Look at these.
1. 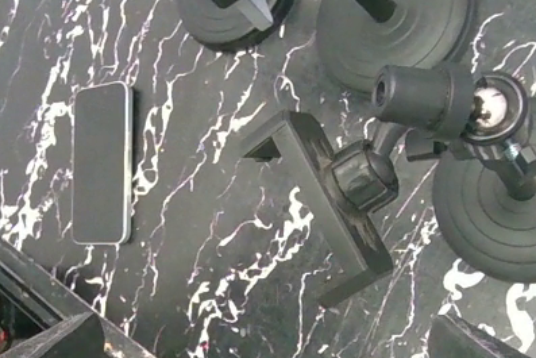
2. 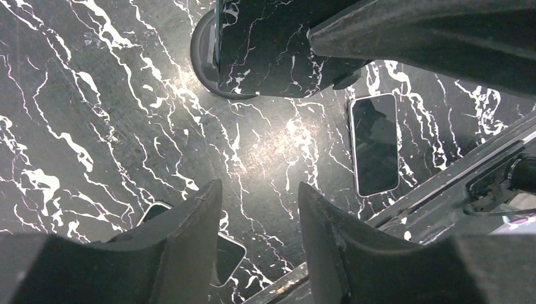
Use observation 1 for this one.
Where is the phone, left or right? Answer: Left.
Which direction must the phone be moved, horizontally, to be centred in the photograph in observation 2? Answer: Left.
